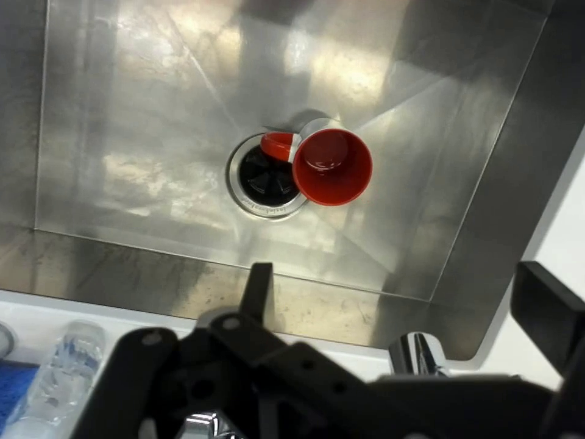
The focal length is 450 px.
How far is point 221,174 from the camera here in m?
0.594

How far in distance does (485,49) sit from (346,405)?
585 millimetres

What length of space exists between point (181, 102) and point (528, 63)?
1.448 feet

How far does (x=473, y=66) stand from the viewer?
56.2 centimetres

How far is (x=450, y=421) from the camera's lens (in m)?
0.083

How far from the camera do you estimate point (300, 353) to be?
9.6 centimetres

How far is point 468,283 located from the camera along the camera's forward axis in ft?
2.005

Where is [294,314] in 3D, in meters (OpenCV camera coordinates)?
(0.002, 0.121, 0.570)

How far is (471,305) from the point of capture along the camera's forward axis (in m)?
0.591

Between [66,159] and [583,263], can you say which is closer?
[583,263]

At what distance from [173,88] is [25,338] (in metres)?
0.316

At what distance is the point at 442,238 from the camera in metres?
0.657

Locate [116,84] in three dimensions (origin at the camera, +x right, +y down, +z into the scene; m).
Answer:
(-0.208, -0.160, 0.541)

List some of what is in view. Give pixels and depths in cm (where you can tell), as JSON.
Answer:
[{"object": "cup", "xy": [333, 167], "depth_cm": 57.8}, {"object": "round drain", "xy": [263, 183], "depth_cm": 60.5}, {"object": "see-through bottle", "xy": [55, 378]}, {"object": "big shiny sink", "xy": [131, 152], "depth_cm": 57.3}]

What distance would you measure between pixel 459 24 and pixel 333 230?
30.9 centimetres

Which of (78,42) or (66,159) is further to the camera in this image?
(66,159)

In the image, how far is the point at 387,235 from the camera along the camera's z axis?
0.649m

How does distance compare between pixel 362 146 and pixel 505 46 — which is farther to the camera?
pixel 505 46
